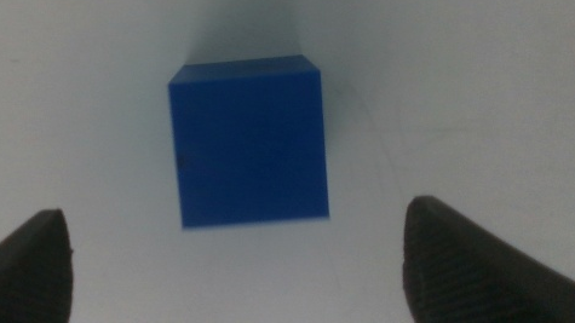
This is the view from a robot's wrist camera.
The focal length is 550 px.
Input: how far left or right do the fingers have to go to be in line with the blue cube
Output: right by 3 millimetres
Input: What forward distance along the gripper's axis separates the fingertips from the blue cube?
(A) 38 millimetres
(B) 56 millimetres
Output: (B)
